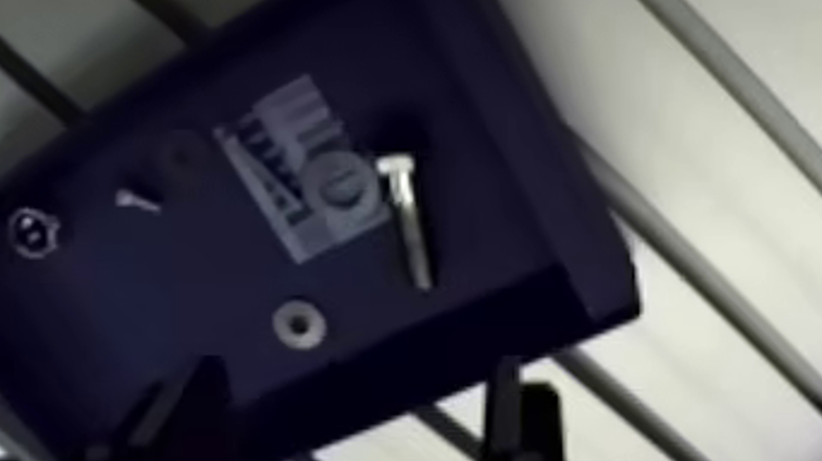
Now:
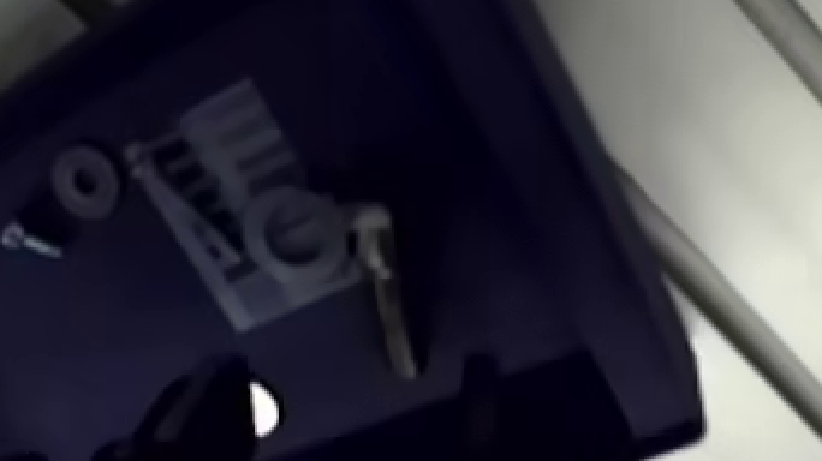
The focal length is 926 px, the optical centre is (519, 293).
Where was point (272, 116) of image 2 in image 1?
[325, 100]
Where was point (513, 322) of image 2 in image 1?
[501, 245]
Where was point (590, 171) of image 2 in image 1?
[549, 125]
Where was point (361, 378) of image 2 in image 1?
[390, 295]
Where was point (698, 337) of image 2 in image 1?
[636, 253]
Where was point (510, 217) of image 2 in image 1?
[496, 166]
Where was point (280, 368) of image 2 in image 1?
[326, 292]
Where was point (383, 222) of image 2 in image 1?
[409, 164]
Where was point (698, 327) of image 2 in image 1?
[636, 246]
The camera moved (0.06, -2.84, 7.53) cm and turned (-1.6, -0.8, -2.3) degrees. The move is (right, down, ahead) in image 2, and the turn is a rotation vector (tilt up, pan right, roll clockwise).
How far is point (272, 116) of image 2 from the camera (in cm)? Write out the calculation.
Match in image 1: (325, 100)
Lens distortion: too large to triangulate
Estimated depth ≈ 18.0 cm
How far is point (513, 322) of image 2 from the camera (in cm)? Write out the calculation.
Match in image 1: (501, 245)
Lens distortion: small
Without the rotation = (501, 245) rotated by (1.6, 0.8, 2.3) degrees = (516, 219)
Shift in y = 219 - 322 = -103 px
Pixels from centre = 219 - 293 = -74 px
Depth = (focal length × move down - pixels from centre × move ahead) / shift = (926 × (-2.84) - (-74) × 7.53) / (-103) = (-2629.84 - (-557.22)) / (-103) = -2072.62 / (-103) = 20.1 cm
